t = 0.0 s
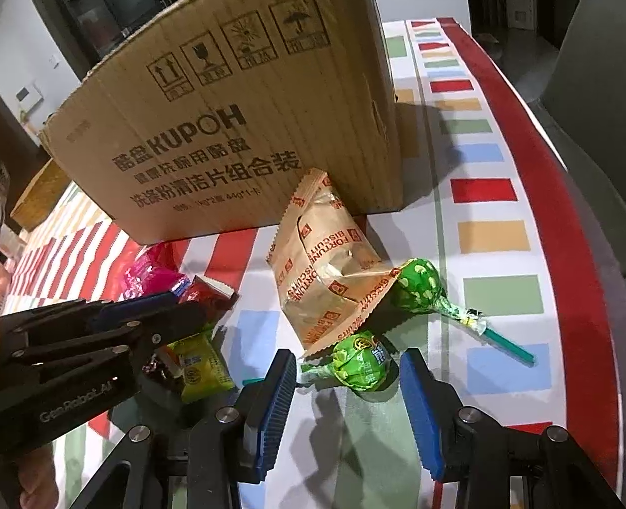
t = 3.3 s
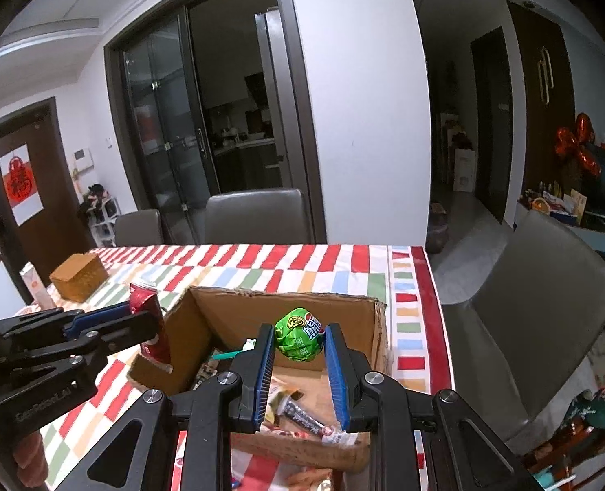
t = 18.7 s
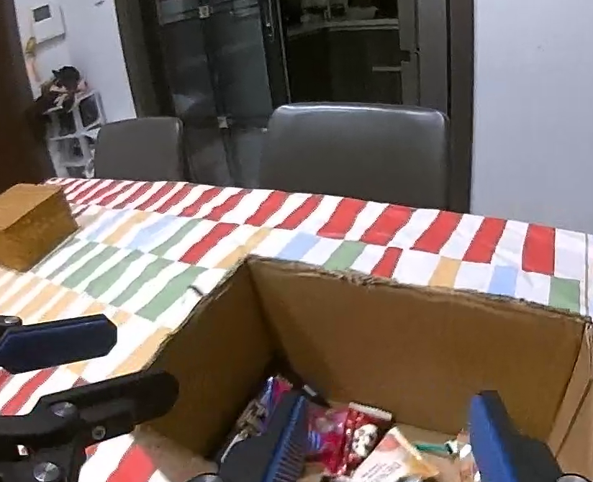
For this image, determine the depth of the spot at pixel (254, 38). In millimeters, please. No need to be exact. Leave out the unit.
1643

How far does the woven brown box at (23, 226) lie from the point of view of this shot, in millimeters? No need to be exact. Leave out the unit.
693

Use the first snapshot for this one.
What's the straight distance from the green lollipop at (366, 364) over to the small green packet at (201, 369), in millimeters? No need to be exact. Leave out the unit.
91

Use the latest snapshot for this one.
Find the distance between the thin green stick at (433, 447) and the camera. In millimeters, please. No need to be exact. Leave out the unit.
295

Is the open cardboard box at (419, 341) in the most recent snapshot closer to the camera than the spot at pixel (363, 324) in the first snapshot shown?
No

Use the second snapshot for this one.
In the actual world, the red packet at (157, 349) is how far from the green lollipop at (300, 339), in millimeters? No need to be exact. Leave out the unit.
102

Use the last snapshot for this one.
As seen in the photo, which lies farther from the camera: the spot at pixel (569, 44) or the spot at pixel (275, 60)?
spot at pixel (275, 60)

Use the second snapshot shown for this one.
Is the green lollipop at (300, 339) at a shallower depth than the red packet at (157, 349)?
Yes

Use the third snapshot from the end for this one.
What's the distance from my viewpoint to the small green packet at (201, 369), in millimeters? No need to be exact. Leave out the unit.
150

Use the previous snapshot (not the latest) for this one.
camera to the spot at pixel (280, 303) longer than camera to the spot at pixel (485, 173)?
No

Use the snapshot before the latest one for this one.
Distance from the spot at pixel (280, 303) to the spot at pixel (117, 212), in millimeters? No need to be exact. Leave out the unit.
2344

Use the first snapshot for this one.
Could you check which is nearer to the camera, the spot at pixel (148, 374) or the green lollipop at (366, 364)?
green lollipop at (366, 364)

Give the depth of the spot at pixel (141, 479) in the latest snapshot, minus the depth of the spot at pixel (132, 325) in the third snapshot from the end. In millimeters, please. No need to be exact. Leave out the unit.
210

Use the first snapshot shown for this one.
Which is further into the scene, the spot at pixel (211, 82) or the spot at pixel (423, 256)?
spot at pixel (423, 256)

